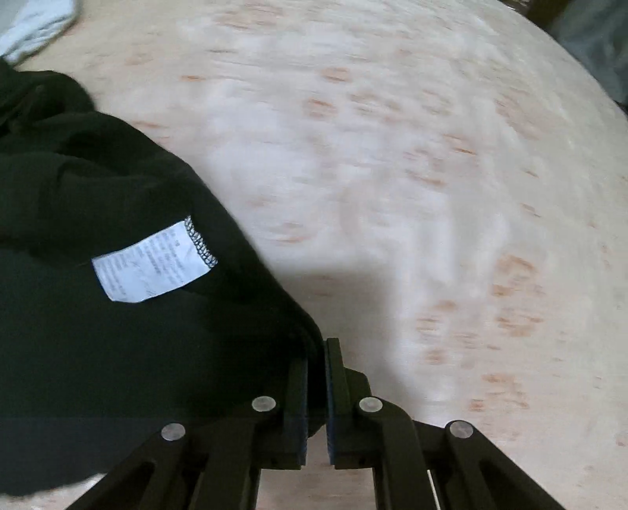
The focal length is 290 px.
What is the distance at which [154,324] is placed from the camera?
0.091 metres

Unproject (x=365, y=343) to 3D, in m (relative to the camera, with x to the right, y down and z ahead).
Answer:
(0.022, 0.034, 0.136)

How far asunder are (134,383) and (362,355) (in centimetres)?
10.2

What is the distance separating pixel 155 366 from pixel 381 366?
0.101 m

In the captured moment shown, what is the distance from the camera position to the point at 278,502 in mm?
117

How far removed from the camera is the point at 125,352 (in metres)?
0.088

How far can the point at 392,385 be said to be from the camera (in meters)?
0.134

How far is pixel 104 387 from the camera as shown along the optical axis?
0.281 feet

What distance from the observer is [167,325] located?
0.092 m

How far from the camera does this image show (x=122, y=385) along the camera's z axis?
0.087 metres

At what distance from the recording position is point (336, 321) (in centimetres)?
13.6

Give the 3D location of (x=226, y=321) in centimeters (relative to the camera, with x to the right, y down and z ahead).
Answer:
(-3.2, 1.7, 9.5)
